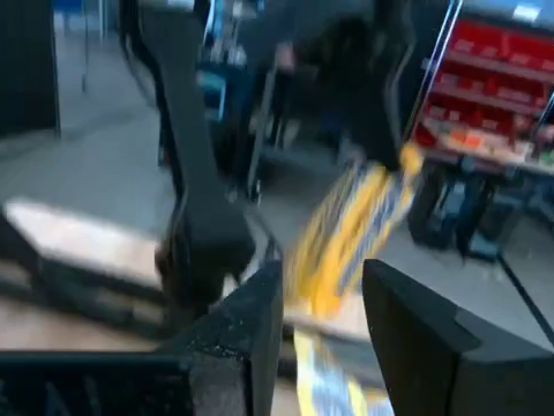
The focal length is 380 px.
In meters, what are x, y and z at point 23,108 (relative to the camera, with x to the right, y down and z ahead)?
(-1.814, -0.716, 2.688)

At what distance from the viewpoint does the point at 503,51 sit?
11.757ft

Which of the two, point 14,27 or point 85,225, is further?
point 14,27

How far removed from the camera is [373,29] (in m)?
0.19

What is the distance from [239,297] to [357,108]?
17.1 centimetres

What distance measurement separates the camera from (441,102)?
3.74m

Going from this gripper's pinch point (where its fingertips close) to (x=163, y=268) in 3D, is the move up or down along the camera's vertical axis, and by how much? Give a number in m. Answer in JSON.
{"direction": "down", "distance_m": 0.042}

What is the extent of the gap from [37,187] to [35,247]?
220.0 centimetres

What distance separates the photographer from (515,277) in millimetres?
2431

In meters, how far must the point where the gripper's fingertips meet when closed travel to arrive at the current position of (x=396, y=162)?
0.14

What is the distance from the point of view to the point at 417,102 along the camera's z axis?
149.84 inches

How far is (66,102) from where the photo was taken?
381.0cm

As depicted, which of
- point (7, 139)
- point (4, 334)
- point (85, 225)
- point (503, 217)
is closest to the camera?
point (4, 334)

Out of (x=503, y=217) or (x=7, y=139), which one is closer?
(x=503, y=217)

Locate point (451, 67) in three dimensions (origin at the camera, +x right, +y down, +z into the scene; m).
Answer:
(1.743, -1.396, 3.652)

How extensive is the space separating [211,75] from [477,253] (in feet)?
7.01

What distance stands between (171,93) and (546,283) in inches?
113.75

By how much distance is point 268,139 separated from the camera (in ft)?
8.95

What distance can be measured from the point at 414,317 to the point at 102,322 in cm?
41.9

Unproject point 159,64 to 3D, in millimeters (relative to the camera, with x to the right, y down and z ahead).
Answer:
(-120, -148, 385)

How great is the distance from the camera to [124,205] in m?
2.26

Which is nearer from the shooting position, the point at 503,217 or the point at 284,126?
the point at 503,217

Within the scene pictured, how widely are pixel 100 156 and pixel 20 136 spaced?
0.58 meters

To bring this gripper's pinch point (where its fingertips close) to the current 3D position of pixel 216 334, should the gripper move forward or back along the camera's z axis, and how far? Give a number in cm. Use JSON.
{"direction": "back", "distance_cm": 4.6}

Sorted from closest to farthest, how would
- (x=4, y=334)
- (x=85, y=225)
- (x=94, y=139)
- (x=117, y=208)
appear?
1. (x=4, y=334)
2. (x=85, y=225)
3. (x=117, y=208)
4. (x=94, y=139)

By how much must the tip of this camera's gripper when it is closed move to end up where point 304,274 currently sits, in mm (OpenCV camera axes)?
(3, 20, 112)

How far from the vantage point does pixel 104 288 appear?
0.45m
